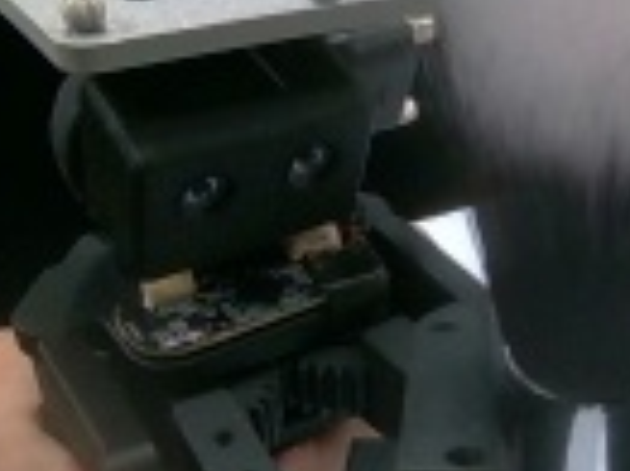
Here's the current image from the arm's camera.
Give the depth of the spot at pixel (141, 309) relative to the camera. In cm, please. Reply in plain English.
The spot at pixel (141, 309) has a depth from the camera of 18.9cm.

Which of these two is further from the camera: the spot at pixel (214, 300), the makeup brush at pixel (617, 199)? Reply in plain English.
Ranking the spot at pixel (214, 300) and the makeup brush at pixel (617, 199) by depth, the farther comes out as the spot at pixel (214, 300).

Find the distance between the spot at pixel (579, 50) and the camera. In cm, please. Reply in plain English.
The z-distance from the camera to the spot at pixel (579, 50) is 7.1cm.

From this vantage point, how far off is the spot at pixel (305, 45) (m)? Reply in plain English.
The camera is separated from the spot at pixel (305, 45) by 0.192m.

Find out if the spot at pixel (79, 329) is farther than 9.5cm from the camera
yes

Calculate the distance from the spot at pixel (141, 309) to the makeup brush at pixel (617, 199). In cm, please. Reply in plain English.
The Euclidean distance from the spot at pixel (141, 309) to the makeup brush at pixel (617, 199) measures 13.2cm.

